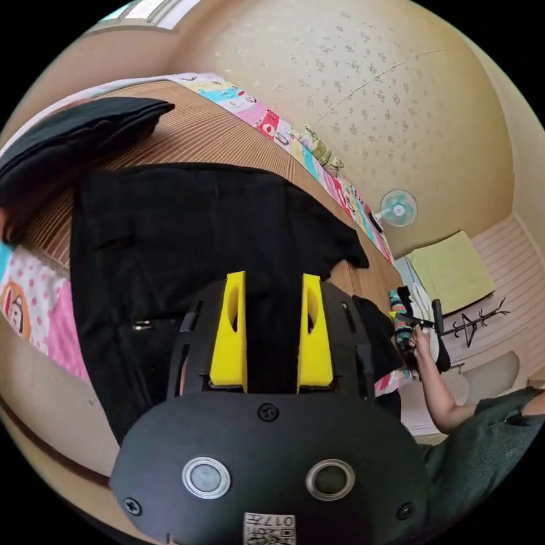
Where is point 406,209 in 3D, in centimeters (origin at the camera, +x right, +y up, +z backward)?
(148.5, 71.3, -151.0)

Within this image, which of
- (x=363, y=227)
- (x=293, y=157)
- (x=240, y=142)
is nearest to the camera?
(x=240, y=142)

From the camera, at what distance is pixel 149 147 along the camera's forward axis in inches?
12.49

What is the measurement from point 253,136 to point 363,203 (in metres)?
1.707

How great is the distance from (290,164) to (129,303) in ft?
3.127

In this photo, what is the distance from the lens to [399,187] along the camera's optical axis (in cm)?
165.1

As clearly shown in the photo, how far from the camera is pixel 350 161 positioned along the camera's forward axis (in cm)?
158.4

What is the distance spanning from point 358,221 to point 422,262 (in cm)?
194.0

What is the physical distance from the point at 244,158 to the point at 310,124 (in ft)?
4.563

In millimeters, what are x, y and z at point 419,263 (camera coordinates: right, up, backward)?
(2386, 175, -2207)

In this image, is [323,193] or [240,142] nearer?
[240,142]

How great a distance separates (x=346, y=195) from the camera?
1456mm

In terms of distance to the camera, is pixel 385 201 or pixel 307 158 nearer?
pixel 307 158

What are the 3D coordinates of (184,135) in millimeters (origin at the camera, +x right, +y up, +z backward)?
(-288, 450, -418)

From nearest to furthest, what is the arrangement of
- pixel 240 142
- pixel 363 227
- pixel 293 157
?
1. pixel 240 142
2. pixel 293 157
3. pixel 363 227

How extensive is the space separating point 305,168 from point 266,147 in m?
0.337

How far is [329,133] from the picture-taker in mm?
1382

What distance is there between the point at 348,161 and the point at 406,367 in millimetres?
1998

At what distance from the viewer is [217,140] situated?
515mm

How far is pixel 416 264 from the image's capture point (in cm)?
224.0

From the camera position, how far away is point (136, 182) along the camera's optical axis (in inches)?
9.38

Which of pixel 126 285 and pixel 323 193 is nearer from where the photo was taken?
pixel 126 285

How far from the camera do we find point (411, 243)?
2258 mm
